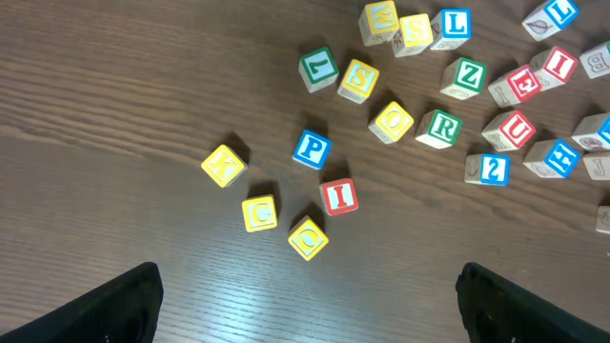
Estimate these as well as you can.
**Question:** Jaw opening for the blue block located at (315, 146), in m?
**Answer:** about 0.030 m

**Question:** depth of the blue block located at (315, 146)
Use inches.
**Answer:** about 11.7 in

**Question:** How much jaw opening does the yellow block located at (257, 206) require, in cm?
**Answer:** about 2.9 cm

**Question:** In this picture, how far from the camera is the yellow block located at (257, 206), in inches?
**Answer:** about 11.6 in

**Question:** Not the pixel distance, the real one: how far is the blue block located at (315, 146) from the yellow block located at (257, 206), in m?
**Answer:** about 0.079 m

